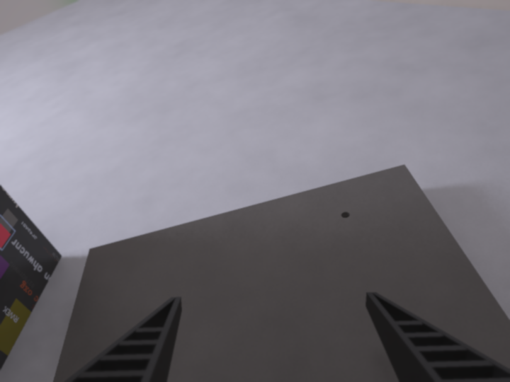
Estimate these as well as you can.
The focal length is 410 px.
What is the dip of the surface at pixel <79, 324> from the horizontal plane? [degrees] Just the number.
0
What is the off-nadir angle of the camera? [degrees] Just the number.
51
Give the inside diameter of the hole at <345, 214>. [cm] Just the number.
0.4
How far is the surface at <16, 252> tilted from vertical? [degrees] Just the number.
0
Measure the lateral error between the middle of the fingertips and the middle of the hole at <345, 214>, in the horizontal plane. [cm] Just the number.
6.8
